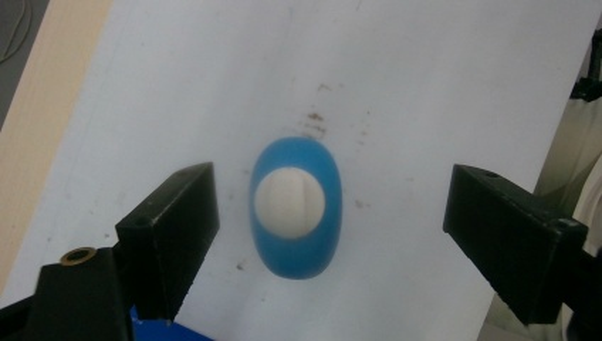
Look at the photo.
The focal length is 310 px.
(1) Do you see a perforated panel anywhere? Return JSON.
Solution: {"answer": false}
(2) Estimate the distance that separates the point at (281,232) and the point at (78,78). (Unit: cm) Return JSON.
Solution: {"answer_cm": 36.4}
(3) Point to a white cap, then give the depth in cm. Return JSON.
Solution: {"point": [290, 203], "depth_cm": 13.4}
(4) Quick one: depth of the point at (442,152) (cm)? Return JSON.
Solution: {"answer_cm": 31.8}
